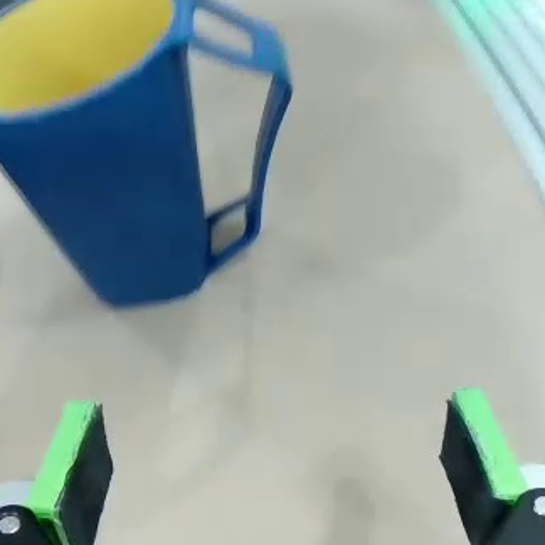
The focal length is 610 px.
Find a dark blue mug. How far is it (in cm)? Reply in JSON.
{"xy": [59, 123], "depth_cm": 16.0}
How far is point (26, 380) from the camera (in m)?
0.239
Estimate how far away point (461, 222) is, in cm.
26.1
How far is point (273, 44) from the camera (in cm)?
18.8
